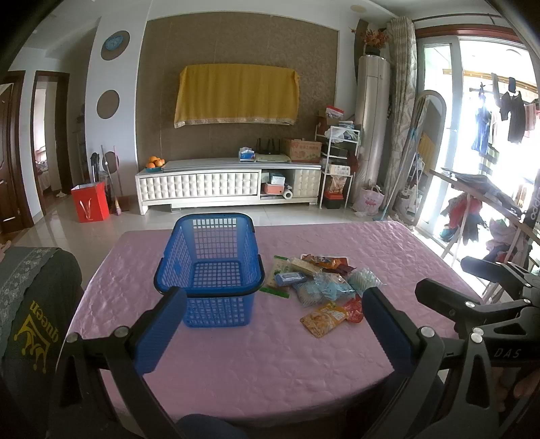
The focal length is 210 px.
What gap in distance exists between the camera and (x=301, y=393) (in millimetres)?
242

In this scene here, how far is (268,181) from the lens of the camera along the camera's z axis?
1.801m

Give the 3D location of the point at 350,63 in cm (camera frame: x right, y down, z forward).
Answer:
(81.8, -172.6, 158.6)

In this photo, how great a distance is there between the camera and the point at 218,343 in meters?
0.316

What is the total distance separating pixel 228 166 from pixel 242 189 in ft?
0.757

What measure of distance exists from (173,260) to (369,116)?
200.1cm

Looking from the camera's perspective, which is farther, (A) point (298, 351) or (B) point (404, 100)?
(B) point (404, 100)

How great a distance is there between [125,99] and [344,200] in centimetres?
240.4

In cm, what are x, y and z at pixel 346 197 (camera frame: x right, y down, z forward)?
(71.6, -28.2, 192.9)

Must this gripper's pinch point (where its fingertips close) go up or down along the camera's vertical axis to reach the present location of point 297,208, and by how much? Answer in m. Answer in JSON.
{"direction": "up", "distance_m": 0.197}

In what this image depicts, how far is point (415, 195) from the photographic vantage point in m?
2.127

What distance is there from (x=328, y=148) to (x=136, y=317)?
177.8 cm

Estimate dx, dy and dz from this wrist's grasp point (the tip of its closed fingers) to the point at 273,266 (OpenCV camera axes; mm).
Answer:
(0, 67, 384)

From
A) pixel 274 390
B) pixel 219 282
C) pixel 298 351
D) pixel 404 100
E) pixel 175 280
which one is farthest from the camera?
pixel 404 100

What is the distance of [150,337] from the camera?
6.7 cm

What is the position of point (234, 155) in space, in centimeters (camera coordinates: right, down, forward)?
(-37.2, -67.5, 187.7)

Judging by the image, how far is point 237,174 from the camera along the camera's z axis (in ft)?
5.460

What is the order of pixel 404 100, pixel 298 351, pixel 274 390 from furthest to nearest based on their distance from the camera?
pixel 404 100, pixel 298 351, pixel 274 390

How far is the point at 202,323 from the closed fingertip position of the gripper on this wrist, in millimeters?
268

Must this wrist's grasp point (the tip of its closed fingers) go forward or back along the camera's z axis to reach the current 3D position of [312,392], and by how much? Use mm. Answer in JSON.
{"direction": "forward", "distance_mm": 113}

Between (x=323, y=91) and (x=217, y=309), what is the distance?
2.162m

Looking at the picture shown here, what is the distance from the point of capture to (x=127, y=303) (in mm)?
352

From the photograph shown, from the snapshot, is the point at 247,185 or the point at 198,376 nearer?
the point at 198,376

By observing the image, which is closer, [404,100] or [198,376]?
[198,376]

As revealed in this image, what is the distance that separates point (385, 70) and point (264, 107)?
1.284m

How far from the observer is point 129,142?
4.976 feet

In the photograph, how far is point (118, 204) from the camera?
5.347ft
